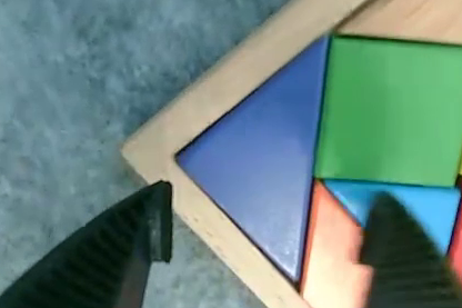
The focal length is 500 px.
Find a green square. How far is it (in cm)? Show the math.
Pixel: (398, 108)
Endpoints: (394, 182), (406, 41)
Size in pixels = √((406 - 394)² + (182 - 41)²) = 142 px
True size ≈ 3.5 cm
Depth = focal length · true size / size in pixels = 500 · 3.5 / 142 = 12.3 cm
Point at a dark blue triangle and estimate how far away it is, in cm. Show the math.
Pixel: (259, 154)
Endpoints: (188, 144), (314, 160)
Size in pixels = √((314 - 188)² + (160 - 144)²) = 127 px
True size ≈ 3.2 cm
Depth = focal length · true size / size in pixels = 500 · 3.2 / 127 = 12.6 cm
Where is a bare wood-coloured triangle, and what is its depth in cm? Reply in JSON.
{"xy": [437, 2], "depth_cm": 11.4}
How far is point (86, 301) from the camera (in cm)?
8.7
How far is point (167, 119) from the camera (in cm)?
12.3
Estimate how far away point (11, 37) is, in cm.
12.7
